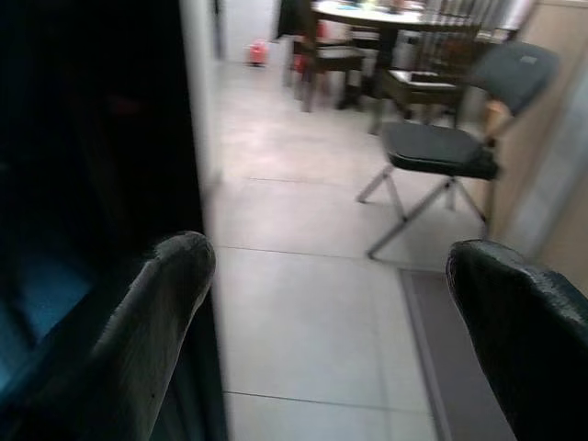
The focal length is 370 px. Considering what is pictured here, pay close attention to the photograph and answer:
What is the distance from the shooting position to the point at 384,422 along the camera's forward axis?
2.852 feet

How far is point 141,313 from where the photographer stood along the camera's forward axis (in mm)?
64

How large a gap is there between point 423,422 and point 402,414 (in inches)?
1.90

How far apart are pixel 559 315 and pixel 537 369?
0.01m

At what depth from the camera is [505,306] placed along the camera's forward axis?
7.6 centimetres

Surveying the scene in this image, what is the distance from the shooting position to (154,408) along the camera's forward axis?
7.4cm

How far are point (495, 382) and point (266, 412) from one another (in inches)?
35.20

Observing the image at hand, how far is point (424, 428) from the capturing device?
86.5cm

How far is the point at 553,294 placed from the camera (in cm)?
6.7

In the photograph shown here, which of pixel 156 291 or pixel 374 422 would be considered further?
pixel 374 422

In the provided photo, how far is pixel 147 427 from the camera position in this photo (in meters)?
0.07

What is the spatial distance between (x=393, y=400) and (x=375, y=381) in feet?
0.19

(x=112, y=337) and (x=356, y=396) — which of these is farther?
(x=356, y=396)

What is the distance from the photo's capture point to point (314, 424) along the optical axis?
2.807ft

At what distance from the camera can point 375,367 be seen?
966 millimetres

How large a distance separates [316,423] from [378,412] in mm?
155

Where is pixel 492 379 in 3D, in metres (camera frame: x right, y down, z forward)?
(0.044, 0.035, 0.081)

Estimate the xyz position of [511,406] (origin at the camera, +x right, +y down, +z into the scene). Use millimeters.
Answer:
(44, 38, 75)

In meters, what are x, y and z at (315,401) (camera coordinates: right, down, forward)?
(0.050, 0.439, 0.892)

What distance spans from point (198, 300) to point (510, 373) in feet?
0.25
